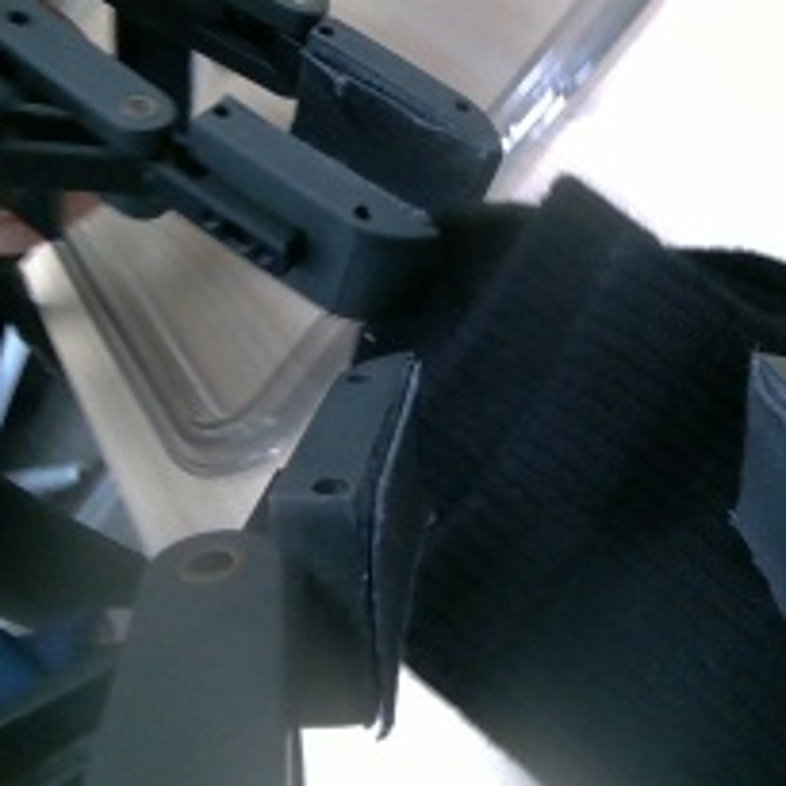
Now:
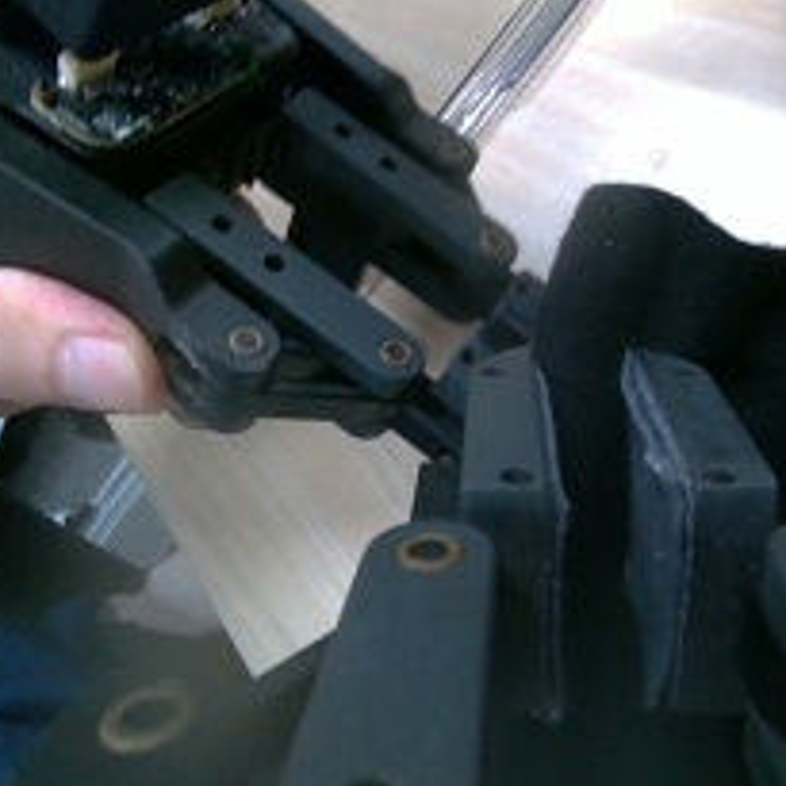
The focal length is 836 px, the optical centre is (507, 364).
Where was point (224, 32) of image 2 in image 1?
moved
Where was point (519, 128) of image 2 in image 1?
[578, 142]
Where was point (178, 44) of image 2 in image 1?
moved
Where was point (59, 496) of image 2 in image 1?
[71, 450]
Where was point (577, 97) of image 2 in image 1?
[646, 106]
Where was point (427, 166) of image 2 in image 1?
moved
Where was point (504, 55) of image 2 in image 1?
[565, 50]
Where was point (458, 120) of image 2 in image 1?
[508, 128]
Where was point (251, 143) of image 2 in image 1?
moved
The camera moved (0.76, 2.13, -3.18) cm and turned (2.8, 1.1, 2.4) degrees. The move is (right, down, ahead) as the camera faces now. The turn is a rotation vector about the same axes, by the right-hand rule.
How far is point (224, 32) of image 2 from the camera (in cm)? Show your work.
Match in image 1: it moved, so can't triangulate
Depth ≈ 14.9 cm
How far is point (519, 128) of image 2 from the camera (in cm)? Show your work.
Match in image 1: (578, 142)
Lens distortion: small
Corrected for the turn = (578, 142) rotated by (-2.8, -1.1, -2.4) degrees = (553, 183)
Disparity in y = 183 - 128 = 55 px
Pixels from centre = 183 - 364 = -181 px
Depth = (focal length × move down - pixels from centre × move ahead) / disparity = (836 × 2.13 - (-181) × (-3.18)) / 55 = (1780.68 - 575.58) / 55 = 1205.1 / 55 = 21.9 cm
